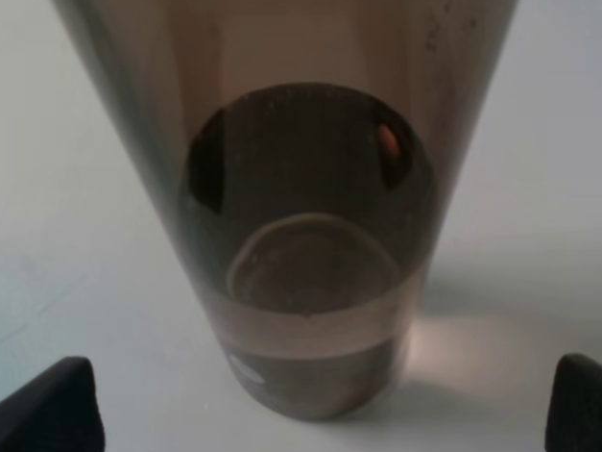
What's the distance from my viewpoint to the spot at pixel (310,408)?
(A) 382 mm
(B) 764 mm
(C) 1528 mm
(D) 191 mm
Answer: D
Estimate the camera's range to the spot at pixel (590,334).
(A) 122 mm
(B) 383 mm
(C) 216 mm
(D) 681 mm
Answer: C
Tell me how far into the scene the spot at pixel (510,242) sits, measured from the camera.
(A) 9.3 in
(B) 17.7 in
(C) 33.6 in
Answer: A
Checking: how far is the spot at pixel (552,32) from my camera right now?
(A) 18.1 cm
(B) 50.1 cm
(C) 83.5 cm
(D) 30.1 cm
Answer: D
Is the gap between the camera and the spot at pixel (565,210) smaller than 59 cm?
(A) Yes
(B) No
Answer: A
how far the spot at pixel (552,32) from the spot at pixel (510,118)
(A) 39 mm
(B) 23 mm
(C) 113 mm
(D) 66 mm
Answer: D
